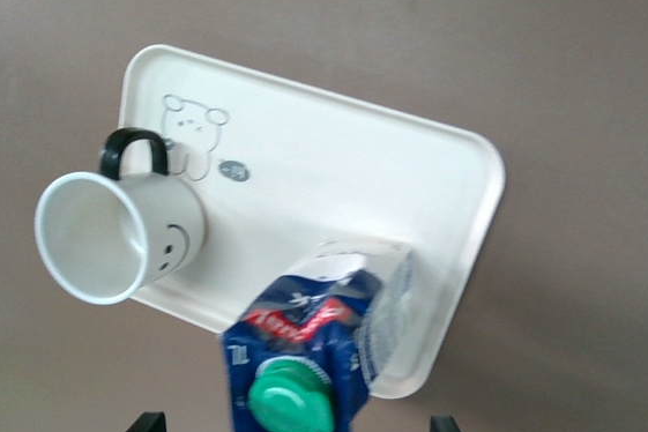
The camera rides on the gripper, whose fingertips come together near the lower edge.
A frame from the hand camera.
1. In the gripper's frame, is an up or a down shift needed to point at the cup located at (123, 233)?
In the gripper frame, the vertical direction toward the cup located at (123, 233) is up.
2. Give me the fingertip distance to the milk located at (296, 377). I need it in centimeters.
Looks like 1.8cm.
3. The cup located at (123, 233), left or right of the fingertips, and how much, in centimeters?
16.5cm to the left to line up with the cup located at (123, 233).
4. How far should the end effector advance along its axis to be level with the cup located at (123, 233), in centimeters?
About 22.5cm, forward only.
